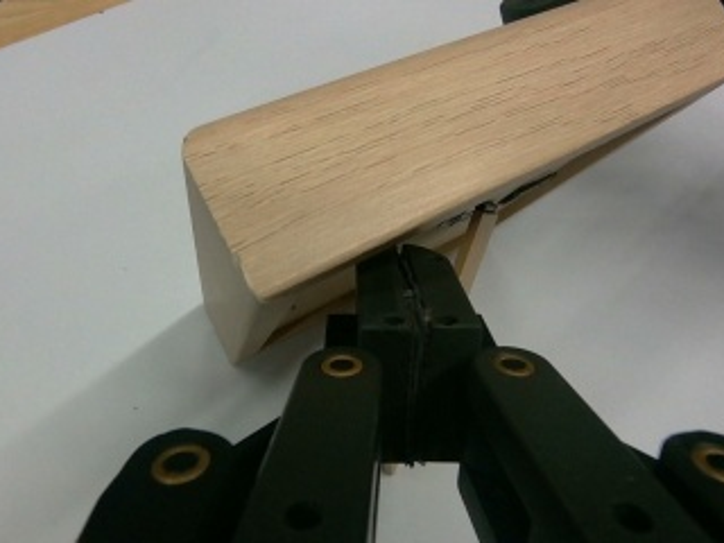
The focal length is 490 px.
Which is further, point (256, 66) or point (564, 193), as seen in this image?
point (256, 66)

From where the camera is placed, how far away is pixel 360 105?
76mm

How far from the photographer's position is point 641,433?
0.173 metres

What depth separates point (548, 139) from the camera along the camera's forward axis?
0.090 meters

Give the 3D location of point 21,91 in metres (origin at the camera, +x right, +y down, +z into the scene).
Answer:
(-0.183, -0.096, 0.258)

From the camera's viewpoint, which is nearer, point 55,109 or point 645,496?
point 645,496

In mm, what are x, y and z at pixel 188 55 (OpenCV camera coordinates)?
(-101, -126, 284)

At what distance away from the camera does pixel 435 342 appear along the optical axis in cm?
7.4

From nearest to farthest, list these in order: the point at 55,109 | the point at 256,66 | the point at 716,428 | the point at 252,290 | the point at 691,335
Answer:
the point at 252,290, the point at 716,428, the point at 691,335, the point at 55,109, the point at 256,66

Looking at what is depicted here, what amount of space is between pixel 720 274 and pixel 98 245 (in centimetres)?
26.8

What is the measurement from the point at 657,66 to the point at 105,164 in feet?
0.739

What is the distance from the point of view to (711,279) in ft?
0.699

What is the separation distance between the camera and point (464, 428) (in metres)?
0.076

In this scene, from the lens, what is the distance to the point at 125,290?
19.3 cm

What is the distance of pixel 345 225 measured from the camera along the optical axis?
0.241ft

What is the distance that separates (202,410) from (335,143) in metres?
0.128

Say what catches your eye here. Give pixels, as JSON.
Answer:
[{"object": "thin wooden strip", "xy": [473, 245]}]

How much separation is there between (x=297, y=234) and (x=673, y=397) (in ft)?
0.565
